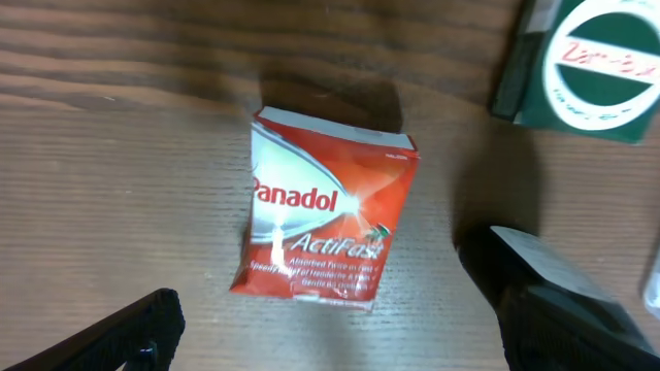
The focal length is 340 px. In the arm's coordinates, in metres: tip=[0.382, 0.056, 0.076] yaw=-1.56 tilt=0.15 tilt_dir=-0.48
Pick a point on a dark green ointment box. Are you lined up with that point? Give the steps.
Dark green ointment box: pixel (581, 82)
Spot straight below the gripper: (322, 230)
Error right in the image ≈ 0.107 m
Error up in the image ≈ 0.061 m
Image right, in the arm's axes = (cos(yaw), sin(yaw)) = (cos(-1.56), sin(-1.56)) = (0.011, -1.000)
Image up, in the arm's axes = (-sin(yaw), cos(yaw)) = (1.000, 0.011)
Move = error right · image right + error up · image up = 0.107 · (0.011, -1.000) + 0.061 · (1.000, 0.011) = (0.062, -0.106) m
New position = tip + move = (0.382, 0.056) + (0.062, -0.106) = (0.444, -0.050) m
Length of the move = √(0.062² + (-0.106)²) = 0.123 m
Lined up (within 0.02 m)? 0.123 ≥ 0.02, so no
